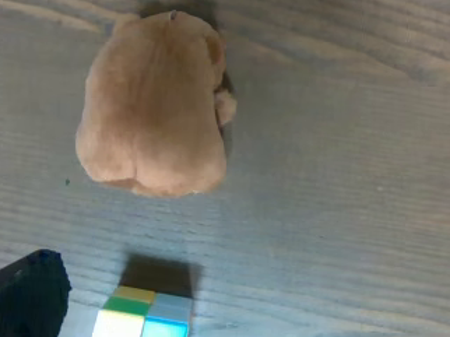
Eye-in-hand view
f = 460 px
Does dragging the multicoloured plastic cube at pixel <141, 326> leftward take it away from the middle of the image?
yes
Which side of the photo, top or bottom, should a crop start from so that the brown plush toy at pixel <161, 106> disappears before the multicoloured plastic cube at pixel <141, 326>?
top
